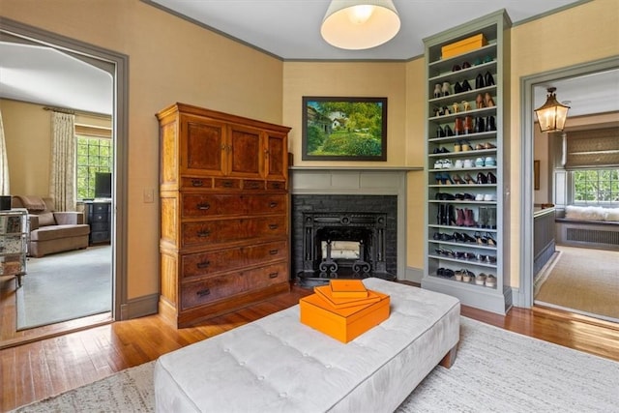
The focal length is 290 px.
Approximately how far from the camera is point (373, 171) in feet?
12.8

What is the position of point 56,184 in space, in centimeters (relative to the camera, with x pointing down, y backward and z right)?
(-48, -629, -548)

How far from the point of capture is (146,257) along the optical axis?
9.43 feet

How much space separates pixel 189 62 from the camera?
3.12 meters

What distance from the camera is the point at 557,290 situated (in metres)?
3.59

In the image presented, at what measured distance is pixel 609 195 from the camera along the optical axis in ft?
21.9

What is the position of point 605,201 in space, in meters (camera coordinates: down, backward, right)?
(-0.11, -6.70, 6.84)

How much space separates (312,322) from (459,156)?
294 centimetres

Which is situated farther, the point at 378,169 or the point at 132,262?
the point at 378,169

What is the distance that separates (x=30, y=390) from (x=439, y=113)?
433 cm

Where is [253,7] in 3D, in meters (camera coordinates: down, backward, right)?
(-2.00, -2.92, -0.56)

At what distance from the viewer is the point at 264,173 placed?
10.5 feet

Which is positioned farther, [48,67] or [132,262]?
[48,67]

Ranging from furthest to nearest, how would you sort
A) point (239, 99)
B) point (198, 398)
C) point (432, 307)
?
1. point (239, 99)
2. point (432, 307)
3. point (198, 398)

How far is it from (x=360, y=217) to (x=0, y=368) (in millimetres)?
3567

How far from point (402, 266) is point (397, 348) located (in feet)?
9.12

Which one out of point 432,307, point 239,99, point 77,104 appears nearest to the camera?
point 432,307

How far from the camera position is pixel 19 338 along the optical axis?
2330 mm

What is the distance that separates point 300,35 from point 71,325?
3774 millimetres

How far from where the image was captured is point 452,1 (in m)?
2.80

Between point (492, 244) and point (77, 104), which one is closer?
point (492, 244)

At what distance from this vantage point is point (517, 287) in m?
3.17

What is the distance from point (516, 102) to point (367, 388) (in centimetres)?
339
